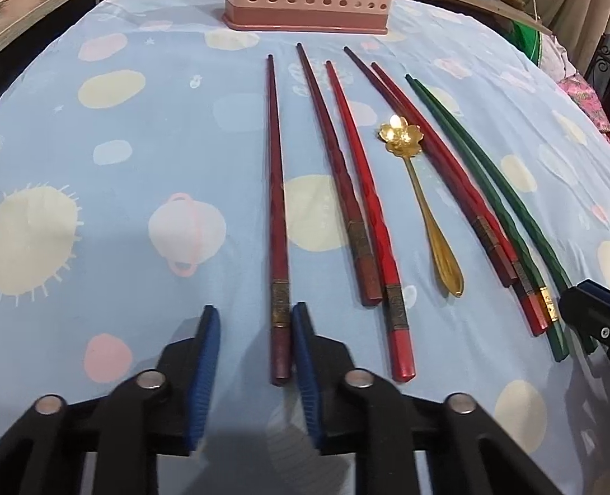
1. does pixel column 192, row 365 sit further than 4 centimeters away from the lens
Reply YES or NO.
YES
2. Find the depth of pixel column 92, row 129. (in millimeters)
174 millimeters
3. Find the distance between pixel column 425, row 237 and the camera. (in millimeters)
162 millimeters
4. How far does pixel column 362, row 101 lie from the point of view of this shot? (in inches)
8.8 inches
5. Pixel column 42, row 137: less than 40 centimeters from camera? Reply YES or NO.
YES
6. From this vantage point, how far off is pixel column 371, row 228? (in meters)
0.159 meters
